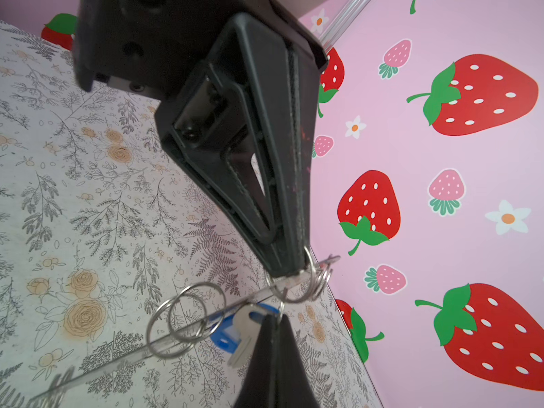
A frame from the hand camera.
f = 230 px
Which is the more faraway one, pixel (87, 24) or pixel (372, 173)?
It's pixel (372, 173).
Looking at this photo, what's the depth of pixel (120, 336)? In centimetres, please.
28.3 centimetres from the camera.
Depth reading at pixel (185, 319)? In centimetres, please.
About 34.3 centimetres.
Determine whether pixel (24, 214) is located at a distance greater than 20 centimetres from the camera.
yep
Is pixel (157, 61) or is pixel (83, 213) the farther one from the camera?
Probably pixel (83, 213).
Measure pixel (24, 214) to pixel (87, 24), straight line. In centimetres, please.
approx 33.1 centimetres
